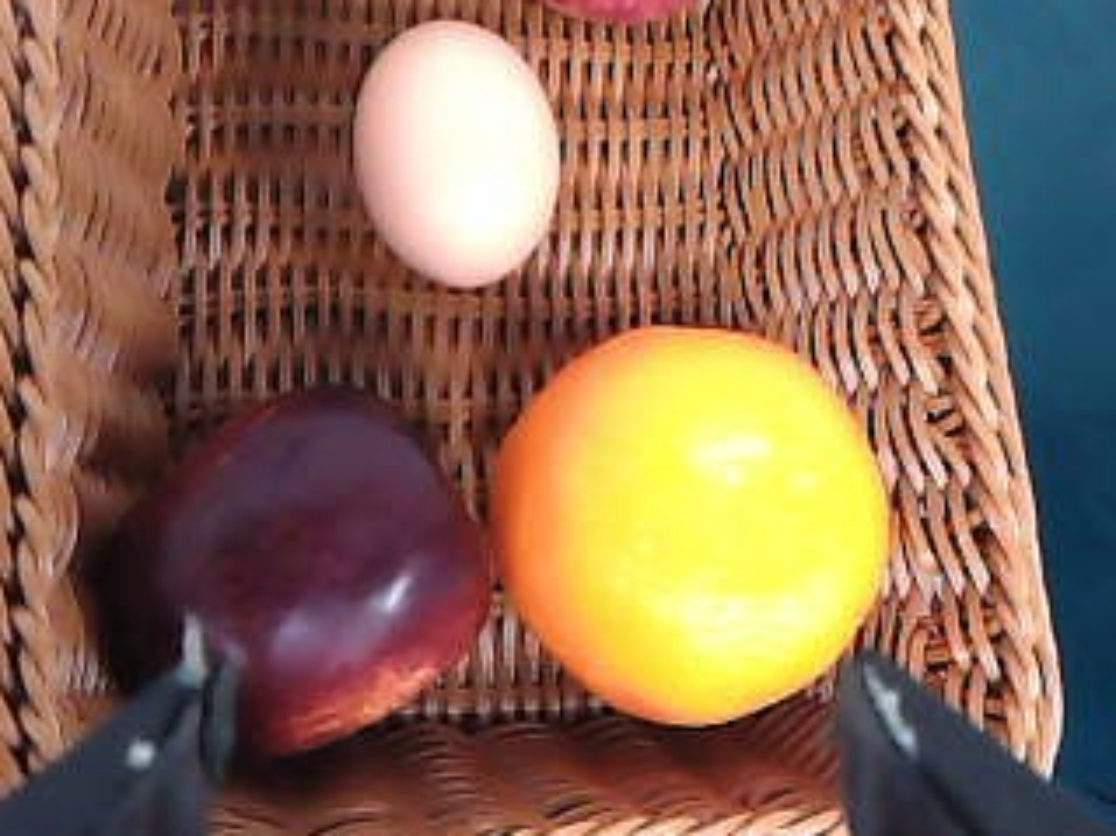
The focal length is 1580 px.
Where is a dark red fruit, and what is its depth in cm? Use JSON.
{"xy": [320, 550], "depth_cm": 27.0}
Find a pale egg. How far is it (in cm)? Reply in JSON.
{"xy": [453, 113], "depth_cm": 32.5}
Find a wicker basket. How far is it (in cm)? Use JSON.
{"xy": [190, 271], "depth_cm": 34.2}
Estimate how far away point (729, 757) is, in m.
0.318
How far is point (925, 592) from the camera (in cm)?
32.2
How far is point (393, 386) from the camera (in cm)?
35.0
